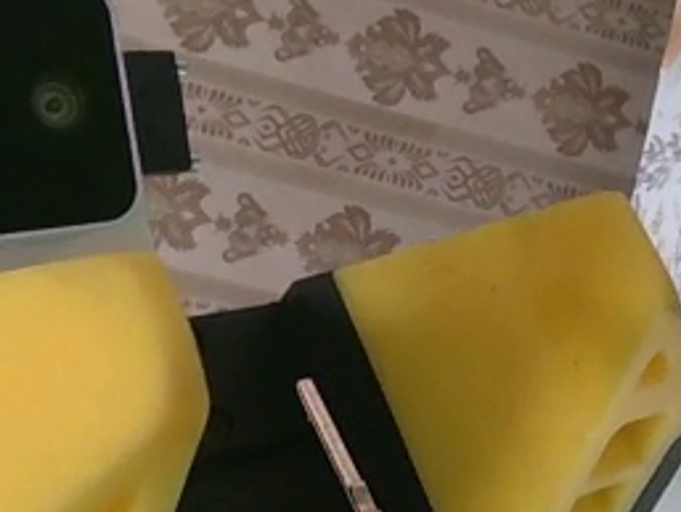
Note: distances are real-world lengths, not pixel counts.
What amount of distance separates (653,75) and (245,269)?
32.5 centimetres

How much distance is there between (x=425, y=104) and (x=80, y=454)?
2.175 feet

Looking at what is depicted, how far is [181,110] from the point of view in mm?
185

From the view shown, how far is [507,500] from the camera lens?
0.428 feet

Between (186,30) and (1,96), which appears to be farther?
(186,30)

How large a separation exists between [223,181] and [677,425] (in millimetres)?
600

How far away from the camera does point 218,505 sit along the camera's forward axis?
157 mm

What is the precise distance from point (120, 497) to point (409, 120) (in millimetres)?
657

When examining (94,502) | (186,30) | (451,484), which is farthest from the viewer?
(186,30)

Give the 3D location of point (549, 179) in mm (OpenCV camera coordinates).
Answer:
(150, -55, 732)

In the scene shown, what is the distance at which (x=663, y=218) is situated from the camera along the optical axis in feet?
1.927

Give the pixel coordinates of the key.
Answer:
(351,484)

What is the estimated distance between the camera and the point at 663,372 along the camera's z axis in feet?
0.388

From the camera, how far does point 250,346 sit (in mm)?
170

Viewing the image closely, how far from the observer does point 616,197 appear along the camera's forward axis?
112 mm

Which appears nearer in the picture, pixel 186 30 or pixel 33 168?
pixel 33 168

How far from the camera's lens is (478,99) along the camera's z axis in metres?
0.728

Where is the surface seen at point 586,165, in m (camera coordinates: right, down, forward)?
(0.177, -0.065, 0.734)
